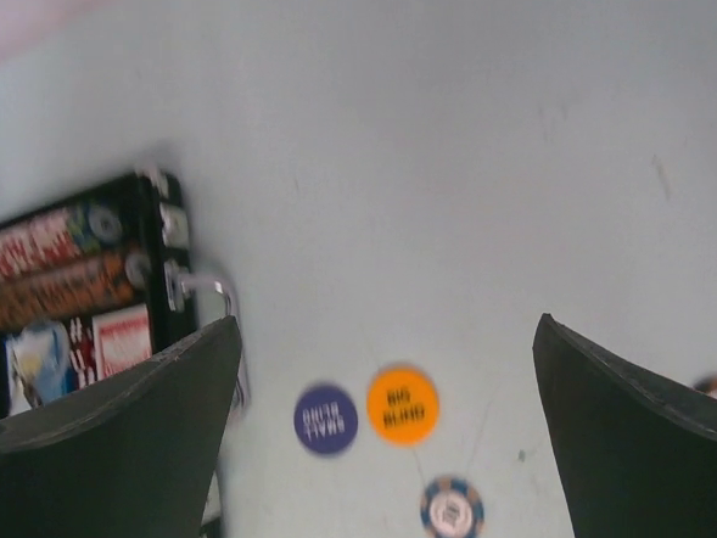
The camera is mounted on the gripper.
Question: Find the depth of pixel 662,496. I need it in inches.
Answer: 3.0 inches

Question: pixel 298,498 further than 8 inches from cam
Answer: Yes

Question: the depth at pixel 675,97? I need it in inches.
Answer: 11.4 inches

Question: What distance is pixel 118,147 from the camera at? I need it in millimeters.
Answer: 468 millimeters

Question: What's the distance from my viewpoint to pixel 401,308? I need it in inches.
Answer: 13.7 inches

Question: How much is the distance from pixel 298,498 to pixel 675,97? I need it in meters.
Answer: 0.348 meters

